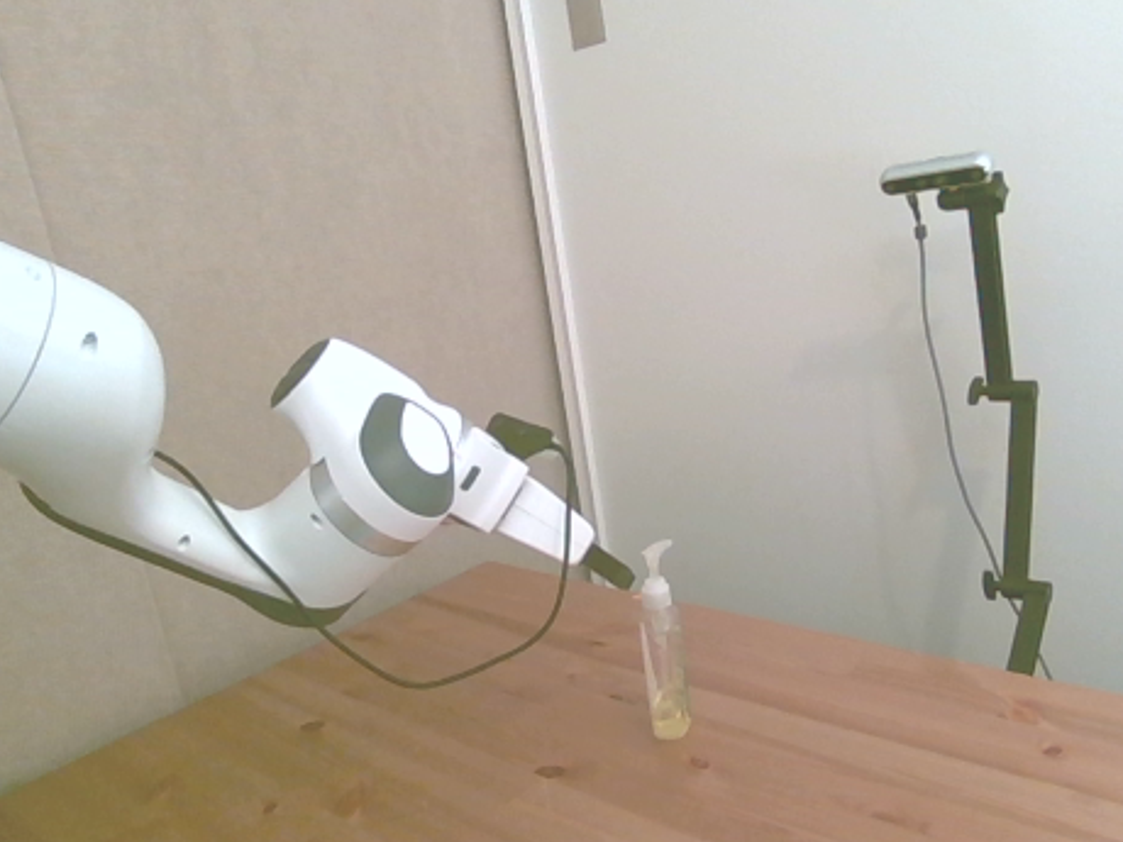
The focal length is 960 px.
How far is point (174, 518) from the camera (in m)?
0.62
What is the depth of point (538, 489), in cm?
76.2
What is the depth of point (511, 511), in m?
0.76
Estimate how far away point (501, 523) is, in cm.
75.9
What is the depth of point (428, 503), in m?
0.67
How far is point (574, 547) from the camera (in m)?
0.78
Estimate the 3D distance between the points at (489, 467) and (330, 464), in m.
0.14
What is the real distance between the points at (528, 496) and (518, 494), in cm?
0.9
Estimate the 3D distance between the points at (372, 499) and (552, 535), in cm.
16.5
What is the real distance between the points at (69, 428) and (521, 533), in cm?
34.2
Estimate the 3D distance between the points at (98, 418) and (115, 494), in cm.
6.9
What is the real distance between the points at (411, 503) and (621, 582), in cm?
27.3
